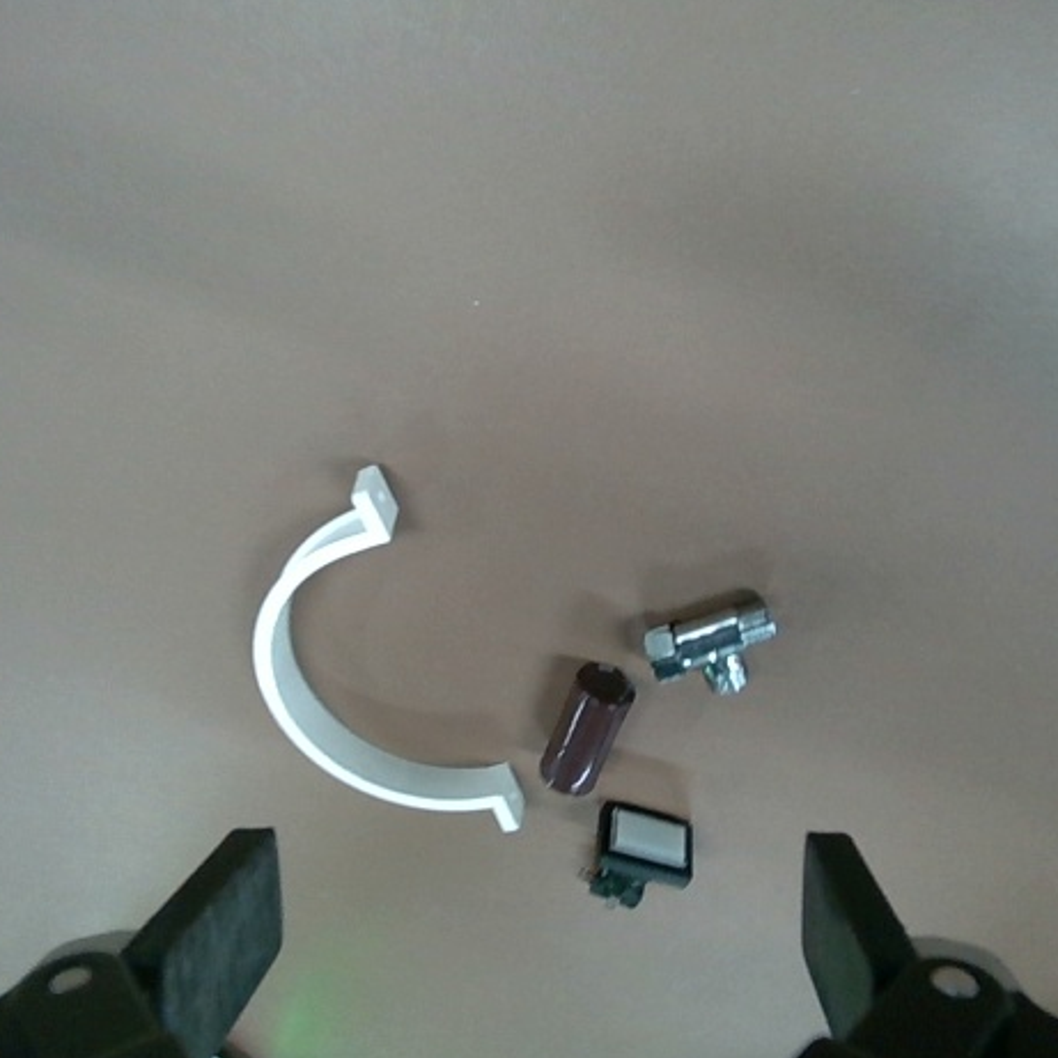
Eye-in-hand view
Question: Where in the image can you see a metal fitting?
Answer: (710, 641)

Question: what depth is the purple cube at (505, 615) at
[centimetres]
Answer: No purple cube visible

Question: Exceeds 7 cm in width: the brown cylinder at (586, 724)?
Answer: No

